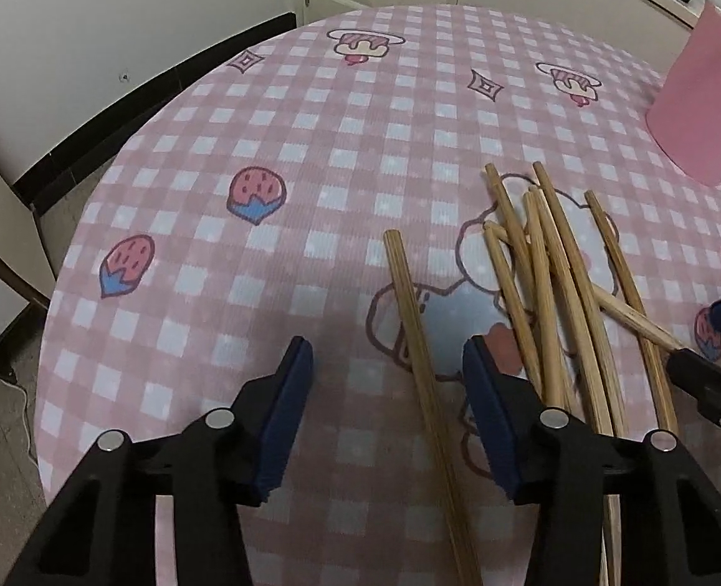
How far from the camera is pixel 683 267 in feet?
0.479

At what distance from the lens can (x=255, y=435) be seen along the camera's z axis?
76 mm

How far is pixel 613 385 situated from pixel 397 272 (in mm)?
91

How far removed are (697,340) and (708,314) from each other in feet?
0.065

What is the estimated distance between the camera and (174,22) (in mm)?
995

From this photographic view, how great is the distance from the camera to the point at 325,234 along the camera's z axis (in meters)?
0.148

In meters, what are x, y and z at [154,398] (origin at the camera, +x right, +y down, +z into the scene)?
(-0.072, 0.039, 0.118)

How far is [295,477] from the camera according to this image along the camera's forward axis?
0.362ft

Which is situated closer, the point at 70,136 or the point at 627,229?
the point at 627,229

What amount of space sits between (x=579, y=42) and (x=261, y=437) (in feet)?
1.187

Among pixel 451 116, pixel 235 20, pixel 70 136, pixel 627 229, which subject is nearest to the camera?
pixel 627 229

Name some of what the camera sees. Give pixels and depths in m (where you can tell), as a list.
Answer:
- tablecloth (322, 338): 0.130 m
- pink cup (715, 108)
- checked table (322, 164): 0.164 m
- loose chopsticks (546, 294): 0.131 m

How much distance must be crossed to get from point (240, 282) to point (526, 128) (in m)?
0.165

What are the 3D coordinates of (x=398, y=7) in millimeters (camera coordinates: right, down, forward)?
(27, -227, 246)

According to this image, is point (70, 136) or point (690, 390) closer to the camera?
point (690, 390)

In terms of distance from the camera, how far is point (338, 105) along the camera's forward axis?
0.183 metres

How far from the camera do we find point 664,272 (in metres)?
0.144

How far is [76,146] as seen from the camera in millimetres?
1031
